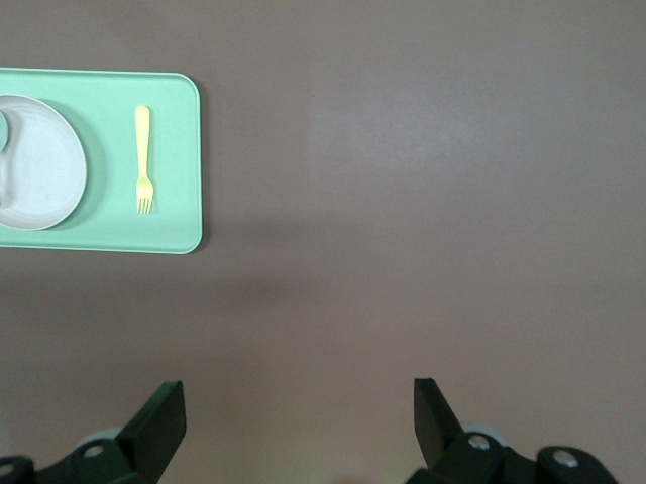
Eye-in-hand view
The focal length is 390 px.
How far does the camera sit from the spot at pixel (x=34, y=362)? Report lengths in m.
Maybe 0.652 m.
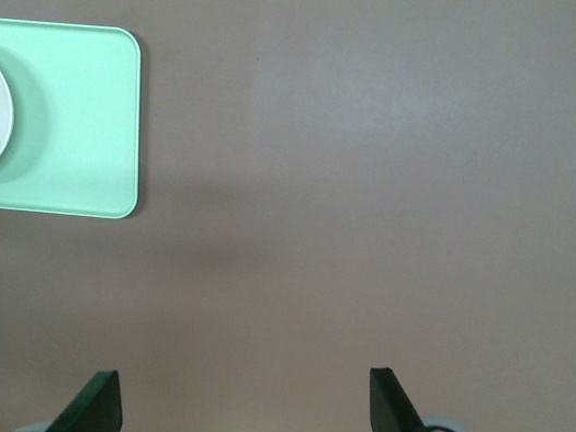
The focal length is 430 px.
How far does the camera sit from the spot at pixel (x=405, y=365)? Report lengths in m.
Maybe 0.659 m.
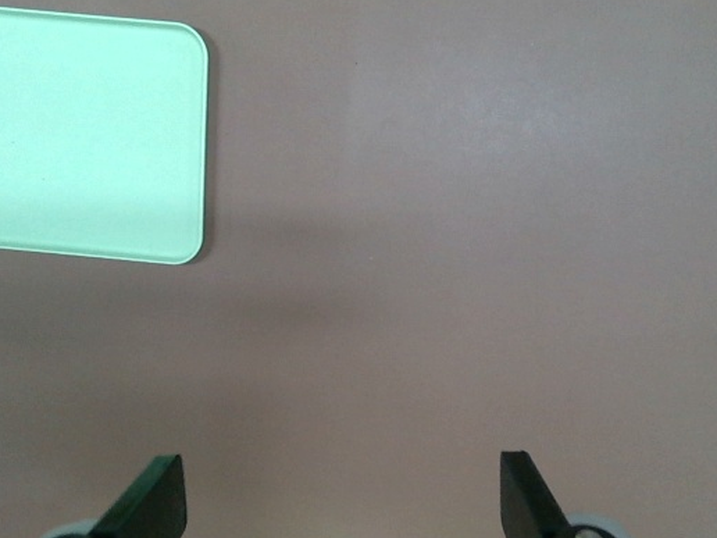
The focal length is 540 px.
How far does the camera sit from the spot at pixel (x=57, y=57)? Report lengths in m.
Maybe 0.602 m.
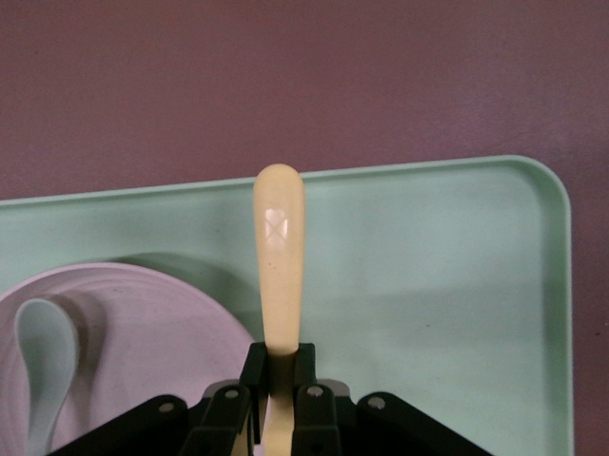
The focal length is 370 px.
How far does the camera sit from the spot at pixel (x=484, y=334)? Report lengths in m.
Maybe 0.219 m.
